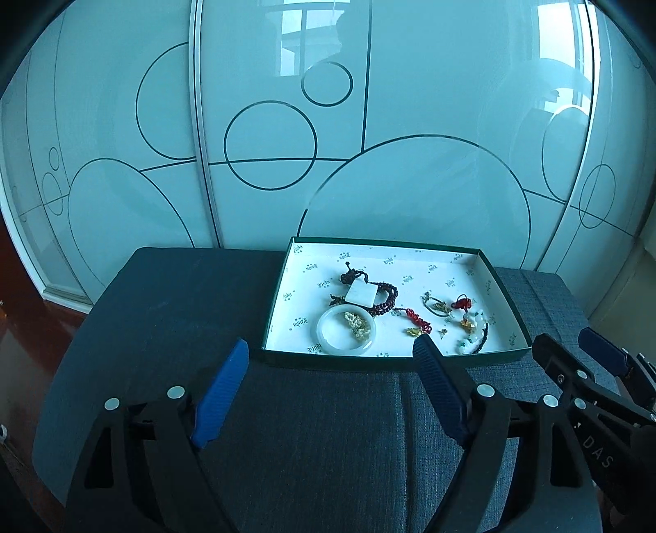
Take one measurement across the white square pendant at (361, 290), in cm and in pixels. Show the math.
Physical span ≈ 3.5 cm
Edge pixels: (350, 287), (376, 295)
Span in pixels = √((376 - 350)² + (295 - 287)²) = 27 px
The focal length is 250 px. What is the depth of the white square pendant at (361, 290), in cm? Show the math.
Depth = focal length × physical span / span in pixels = 250 × 3.5 / 27 = 32.4 cm
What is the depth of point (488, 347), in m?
0.28
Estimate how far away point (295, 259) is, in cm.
39.7
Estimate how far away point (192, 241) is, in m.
0.46
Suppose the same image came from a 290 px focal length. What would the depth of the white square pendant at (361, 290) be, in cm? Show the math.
Depth = focal length × physical span / span in pixels = 290 × 3.5 / 27 = 37.6 cm
